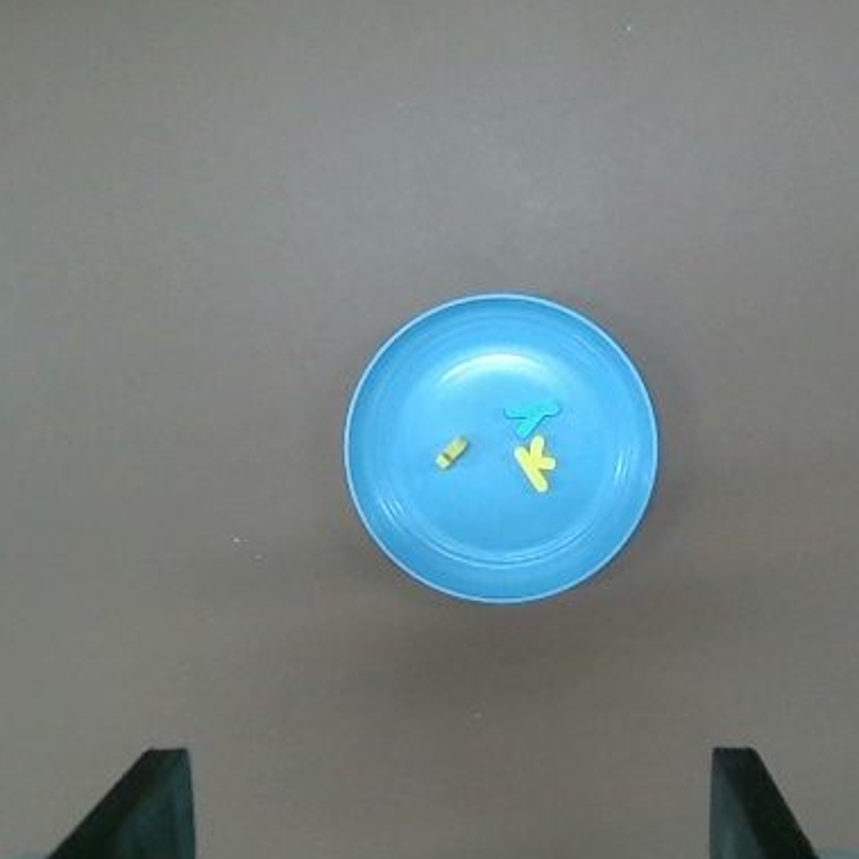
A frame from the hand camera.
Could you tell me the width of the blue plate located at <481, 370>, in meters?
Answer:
Somewhere near 0.197 meters.
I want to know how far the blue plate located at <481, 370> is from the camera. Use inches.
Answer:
It's roughly 22.3 inches from the lens.
